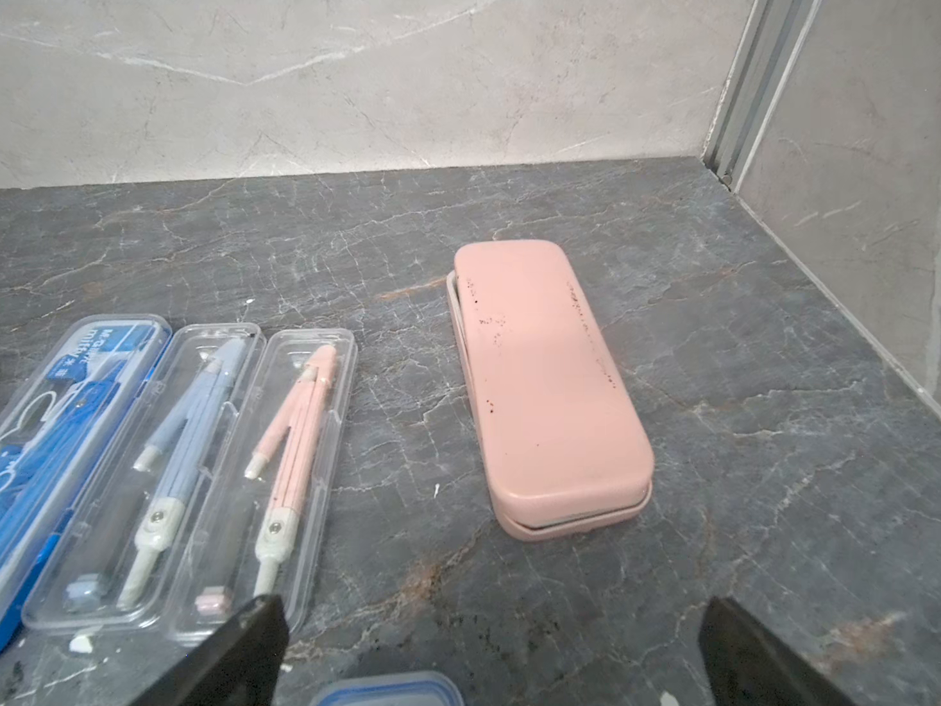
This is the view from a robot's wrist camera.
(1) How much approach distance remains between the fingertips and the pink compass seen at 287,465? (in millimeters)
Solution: Around 92 millimeters forward.
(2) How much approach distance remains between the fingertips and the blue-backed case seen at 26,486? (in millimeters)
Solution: Around 77 millimeters forward.
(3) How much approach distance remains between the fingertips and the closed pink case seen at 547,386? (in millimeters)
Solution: Around 113 millimeters forward.
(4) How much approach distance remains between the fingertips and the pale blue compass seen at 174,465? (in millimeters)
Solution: Around 90 millimeters forward.
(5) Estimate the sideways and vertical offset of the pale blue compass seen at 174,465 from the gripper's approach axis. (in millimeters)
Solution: Shift 149 millimeters to the left and 33 millimeters down.
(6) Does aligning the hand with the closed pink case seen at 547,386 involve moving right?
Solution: Yes.
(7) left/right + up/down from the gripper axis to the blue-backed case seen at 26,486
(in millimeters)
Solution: To center the blue-backed case seen at 26,486 on the tool axis, the gripper moves 203 millimeters to the left and 34 millimeters down.
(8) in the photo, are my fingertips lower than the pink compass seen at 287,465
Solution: Yes.
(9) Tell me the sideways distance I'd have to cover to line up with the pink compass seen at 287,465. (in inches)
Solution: That's 4 inches to the left.
